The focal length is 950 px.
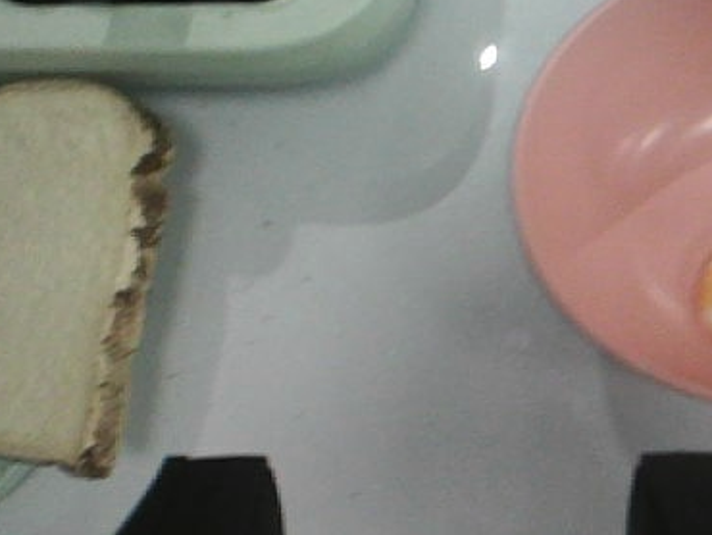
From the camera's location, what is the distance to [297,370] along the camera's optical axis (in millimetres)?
337

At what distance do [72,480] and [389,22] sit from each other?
7.85 inches

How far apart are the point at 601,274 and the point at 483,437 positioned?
6.7cm

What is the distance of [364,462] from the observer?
1.043 feet

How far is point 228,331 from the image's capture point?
1.154 feet

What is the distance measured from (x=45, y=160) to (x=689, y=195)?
0.23 metres

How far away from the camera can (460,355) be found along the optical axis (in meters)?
0.32

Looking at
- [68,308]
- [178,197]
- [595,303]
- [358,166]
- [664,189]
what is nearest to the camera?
[595,303]

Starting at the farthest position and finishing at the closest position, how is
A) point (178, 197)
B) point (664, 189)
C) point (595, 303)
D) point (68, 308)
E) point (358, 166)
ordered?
1. point (178, 197)
2. point (358, 166)
3. point (68, 308)
4. point (664, 189)
5. point (595, 303)

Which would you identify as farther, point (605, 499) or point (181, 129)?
point (181, 129)

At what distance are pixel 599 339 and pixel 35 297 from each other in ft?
0.64

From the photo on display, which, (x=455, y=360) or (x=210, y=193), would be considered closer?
(x=455, y=360)

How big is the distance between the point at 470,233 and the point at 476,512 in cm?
9.5

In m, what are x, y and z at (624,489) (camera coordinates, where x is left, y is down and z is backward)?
(-0.083, 0.068, -0.287)

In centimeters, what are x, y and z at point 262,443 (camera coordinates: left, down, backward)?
(3.2, 6.1, -33.3)

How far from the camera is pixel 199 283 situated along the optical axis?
0.36m

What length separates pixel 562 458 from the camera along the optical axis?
29.6 centimetres

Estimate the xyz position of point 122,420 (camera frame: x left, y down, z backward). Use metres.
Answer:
(0.077, 0.051, -0.322)

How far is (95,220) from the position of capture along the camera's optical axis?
335 mm

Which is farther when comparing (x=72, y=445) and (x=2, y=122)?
(x=2, y=122)

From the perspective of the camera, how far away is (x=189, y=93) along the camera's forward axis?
1.284ft

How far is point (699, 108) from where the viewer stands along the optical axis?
29.5 centimetres

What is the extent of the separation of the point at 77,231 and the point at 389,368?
117 millimetres
